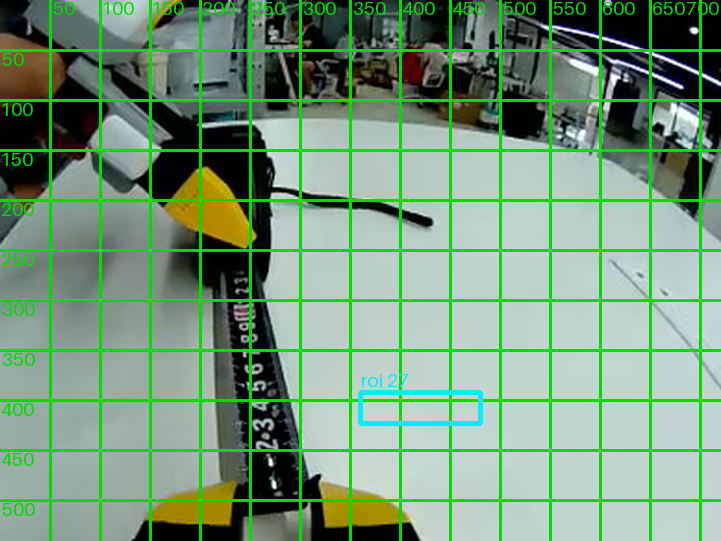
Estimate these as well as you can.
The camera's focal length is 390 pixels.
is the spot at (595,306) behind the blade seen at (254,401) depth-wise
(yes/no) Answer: yes
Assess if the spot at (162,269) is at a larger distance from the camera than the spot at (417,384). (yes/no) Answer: yes
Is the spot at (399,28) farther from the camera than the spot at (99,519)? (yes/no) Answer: yes
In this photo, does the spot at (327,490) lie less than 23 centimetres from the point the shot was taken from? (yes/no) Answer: yes
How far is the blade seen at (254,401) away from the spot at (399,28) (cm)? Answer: 658.2 centimetres
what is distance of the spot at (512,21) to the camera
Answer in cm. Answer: 496.5 centimetres
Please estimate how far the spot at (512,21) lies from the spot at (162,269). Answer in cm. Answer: 670.7 centimetres
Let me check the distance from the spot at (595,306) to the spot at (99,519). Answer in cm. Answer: 34.2 centimetres
